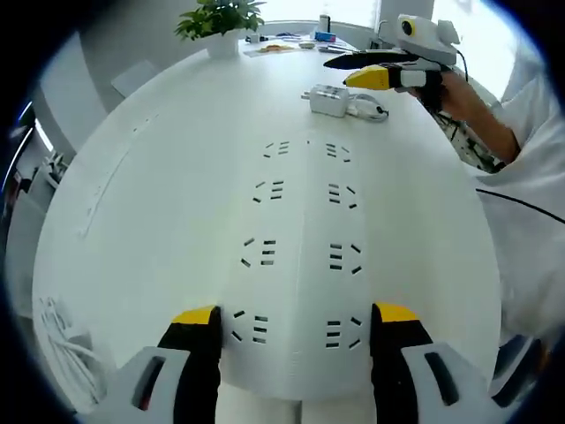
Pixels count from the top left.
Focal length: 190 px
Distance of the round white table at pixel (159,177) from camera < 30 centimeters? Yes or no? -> yes
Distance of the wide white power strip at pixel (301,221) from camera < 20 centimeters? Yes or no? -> yes
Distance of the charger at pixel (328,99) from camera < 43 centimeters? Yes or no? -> yes
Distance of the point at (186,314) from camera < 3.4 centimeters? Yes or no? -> no
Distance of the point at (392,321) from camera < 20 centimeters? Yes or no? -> yes
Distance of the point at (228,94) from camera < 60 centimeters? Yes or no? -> yes
